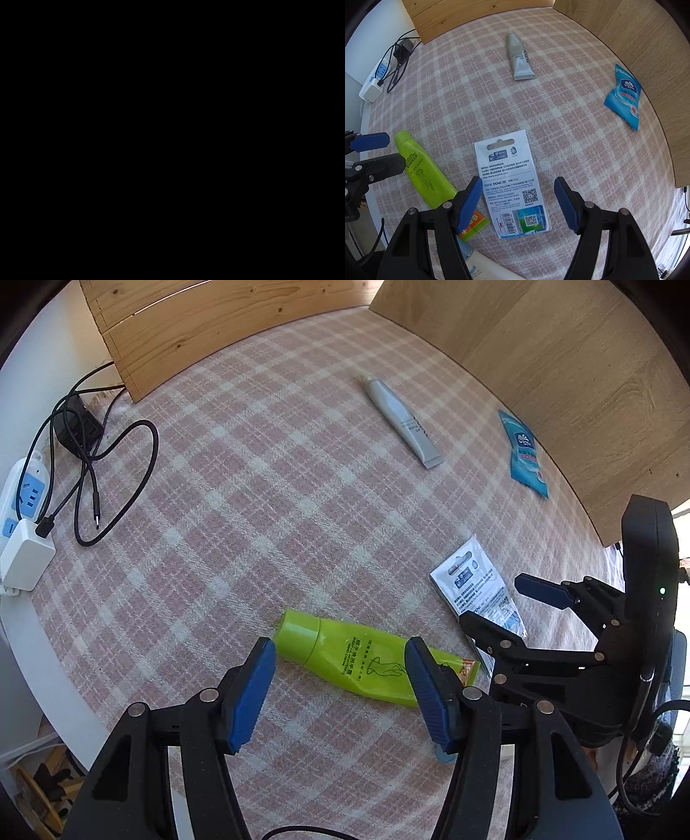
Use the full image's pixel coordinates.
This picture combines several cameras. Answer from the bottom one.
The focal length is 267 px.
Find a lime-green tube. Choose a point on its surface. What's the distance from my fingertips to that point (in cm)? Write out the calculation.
Where the fingertips would meet: at (340, 641), depth ≈ 13.1 cm
Lime-green tube: at (358, 658), depth ≈ 13.5 cm
Forward = object depth - fingertip depth = 13.5 - 13.1 = 0.4 cm
Right of the fingertips ≈ 0.9 cm
Down from the fingertips ≈ 1.1 cm
Total distance = sqrt(forward^2 + right^2 + down^2) = sqrt(0.4^2 + 0.9^2 + 1.1^2) = 1.5 cm
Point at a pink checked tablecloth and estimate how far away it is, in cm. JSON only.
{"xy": [259, 496], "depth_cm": 15.4}
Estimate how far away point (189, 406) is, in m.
0.153
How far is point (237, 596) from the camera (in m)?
0.141
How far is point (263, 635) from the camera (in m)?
0.141
